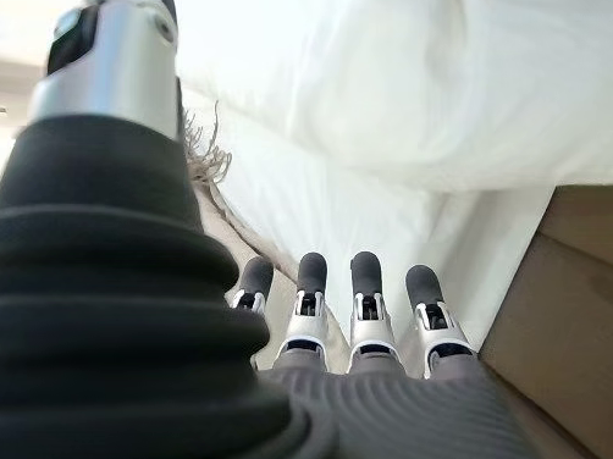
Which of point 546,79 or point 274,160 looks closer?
point 546,79

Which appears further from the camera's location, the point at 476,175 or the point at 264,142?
the point at 264,142

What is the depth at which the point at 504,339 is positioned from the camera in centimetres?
48.1

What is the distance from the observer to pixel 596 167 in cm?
25.9

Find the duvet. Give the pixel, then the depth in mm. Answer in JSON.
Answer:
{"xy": [498, 77], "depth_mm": 233}

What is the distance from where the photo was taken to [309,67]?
303 mm

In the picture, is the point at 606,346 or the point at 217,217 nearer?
the point at 606,346

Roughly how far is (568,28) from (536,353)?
1.203 feet

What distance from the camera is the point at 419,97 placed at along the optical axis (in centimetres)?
25.7

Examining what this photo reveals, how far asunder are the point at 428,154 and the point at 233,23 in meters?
0.343

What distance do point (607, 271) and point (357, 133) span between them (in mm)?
299

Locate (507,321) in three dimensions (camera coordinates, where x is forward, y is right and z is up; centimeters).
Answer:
(47.7, 24.3, -11.0)

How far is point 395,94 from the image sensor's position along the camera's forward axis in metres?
0.265

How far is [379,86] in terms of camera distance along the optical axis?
267mm

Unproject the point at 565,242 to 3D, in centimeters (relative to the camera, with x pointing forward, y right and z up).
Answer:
(42.1, 28.1, -1.2)

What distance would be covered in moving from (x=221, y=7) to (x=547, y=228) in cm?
50.5

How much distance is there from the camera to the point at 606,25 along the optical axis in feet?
0.671

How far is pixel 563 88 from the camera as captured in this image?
0.729 feet
